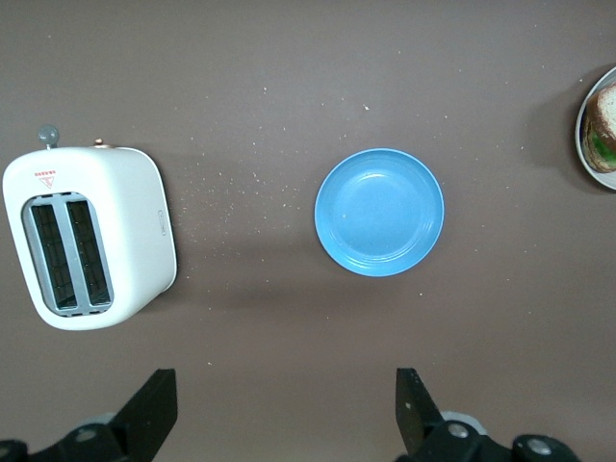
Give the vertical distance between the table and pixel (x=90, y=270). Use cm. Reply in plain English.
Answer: Its height is 15cm.
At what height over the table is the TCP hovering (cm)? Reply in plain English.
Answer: The drop is 44cm.
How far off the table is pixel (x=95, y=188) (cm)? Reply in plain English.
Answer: It's 16cm up.
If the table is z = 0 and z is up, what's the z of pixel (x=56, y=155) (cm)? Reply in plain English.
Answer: It's 16cm up.
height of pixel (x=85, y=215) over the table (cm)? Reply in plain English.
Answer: It's 14cm up.
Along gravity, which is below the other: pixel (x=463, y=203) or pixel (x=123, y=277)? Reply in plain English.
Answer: It's pixel (x=463, y=203).
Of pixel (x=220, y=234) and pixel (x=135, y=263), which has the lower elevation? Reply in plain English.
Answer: It's pixel (x=220, y=234).
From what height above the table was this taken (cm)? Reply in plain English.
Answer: It's 59cm up.
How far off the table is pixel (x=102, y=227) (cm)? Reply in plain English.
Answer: Its height is 16cm.
